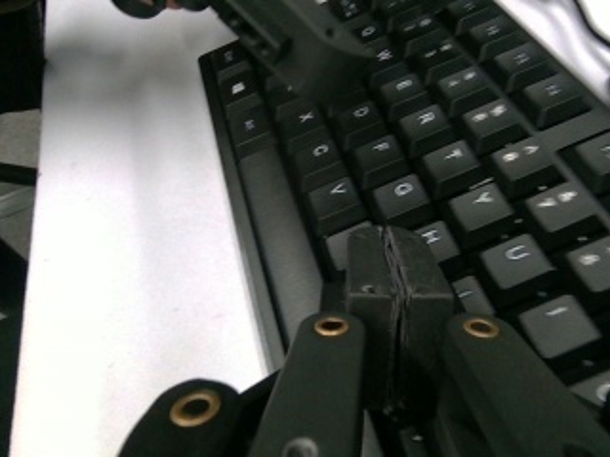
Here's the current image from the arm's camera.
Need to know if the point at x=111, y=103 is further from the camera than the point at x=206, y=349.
Yep.
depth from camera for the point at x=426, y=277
~7.3 cm.
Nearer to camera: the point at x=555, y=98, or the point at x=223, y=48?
The point at x=555, y=98.
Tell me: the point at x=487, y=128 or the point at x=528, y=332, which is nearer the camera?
The point at x=528, y=332.
